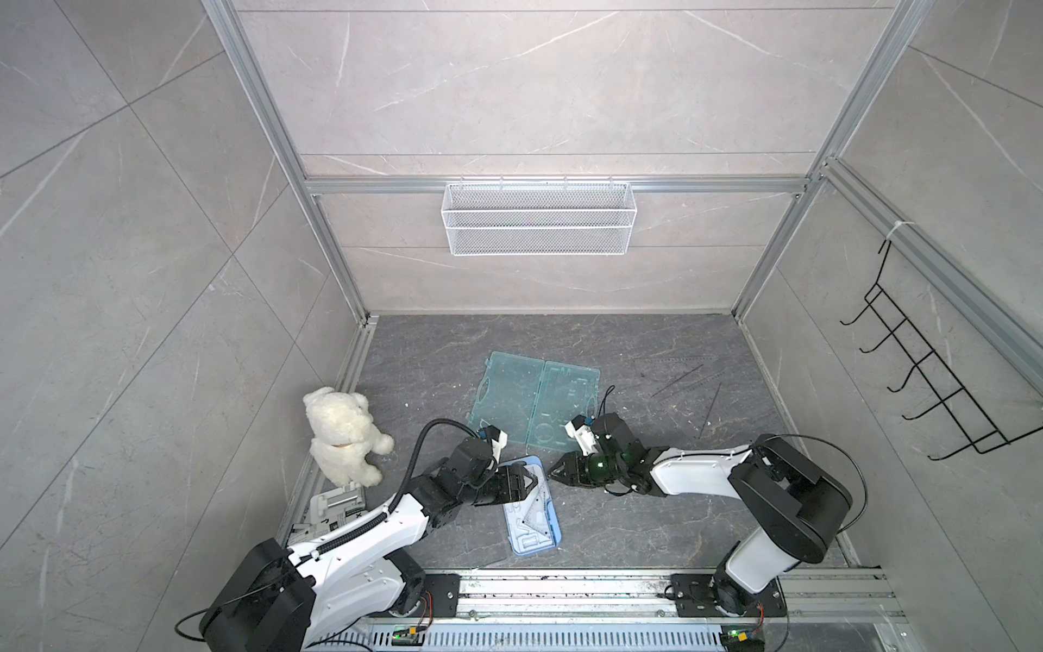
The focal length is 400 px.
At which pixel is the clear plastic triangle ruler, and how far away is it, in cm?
(689, 399), 104.1 cm
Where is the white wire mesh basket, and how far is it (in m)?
(566, 224), 0.901 m
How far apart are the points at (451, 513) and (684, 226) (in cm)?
88.8
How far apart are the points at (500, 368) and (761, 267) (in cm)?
78.8
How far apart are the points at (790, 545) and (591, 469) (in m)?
0.367
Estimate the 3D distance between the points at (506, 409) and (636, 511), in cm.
38.8
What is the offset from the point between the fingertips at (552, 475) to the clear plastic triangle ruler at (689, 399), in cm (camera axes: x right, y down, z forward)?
36.9, -14.4, 16.8
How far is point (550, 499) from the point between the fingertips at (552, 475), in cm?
5.1
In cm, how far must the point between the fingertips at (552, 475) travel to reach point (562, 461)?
6.5
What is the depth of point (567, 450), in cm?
94.6
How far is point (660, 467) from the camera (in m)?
0.644
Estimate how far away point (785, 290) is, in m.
1.062
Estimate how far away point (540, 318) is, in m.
1.222
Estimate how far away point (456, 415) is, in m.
1.014
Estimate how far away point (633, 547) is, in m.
0.812
